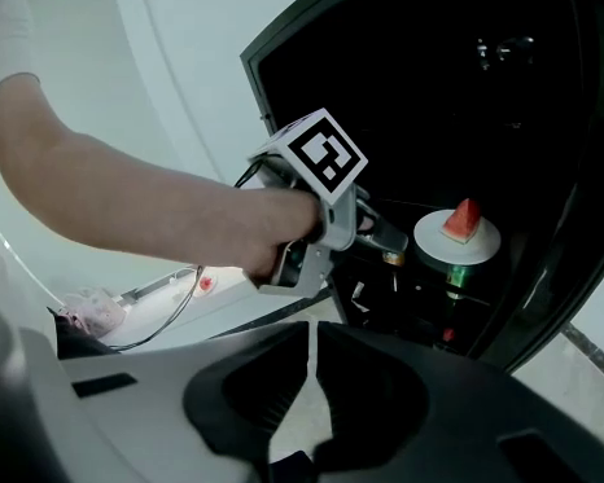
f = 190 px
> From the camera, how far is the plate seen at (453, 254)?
About 25.9cm
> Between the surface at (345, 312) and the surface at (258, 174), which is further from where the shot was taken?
The surface at (345, 312)
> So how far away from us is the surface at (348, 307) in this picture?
About 52.2cm
